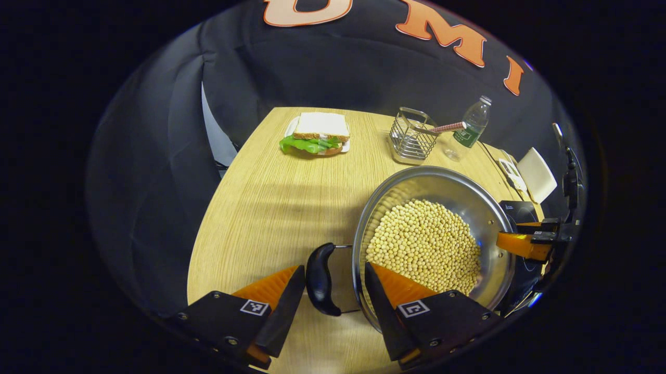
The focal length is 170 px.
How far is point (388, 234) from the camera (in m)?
0.220
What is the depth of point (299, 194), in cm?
26.5
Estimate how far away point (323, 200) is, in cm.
26.1
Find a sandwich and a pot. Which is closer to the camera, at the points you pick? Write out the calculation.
Sandwich: at (320, 135), depth ~ 29.6 cm
Pot: at (433, 183), depth ~ 22.4 cm
Depths: 22.4 < 29.6
Closer to the camera: pot
